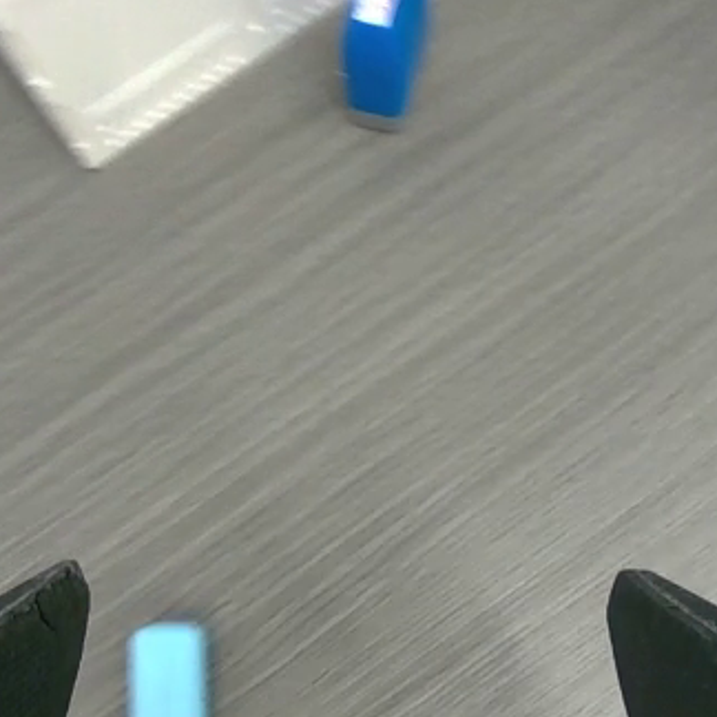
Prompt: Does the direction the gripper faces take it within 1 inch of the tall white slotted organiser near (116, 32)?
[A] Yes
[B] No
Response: B

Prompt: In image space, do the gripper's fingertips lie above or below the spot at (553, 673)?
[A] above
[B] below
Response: A

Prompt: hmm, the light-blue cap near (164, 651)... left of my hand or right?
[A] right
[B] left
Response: B

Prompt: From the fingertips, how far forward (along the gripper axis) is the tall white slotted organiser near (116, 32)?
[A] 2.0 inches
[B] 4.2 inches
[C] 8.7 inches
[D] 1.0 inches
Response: C

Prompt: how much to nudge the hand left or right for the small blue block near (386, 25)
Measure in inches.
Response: 0.3 inches to the right

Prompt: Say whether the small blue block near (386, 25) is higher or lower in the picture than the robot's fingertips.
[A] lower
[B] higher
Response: B

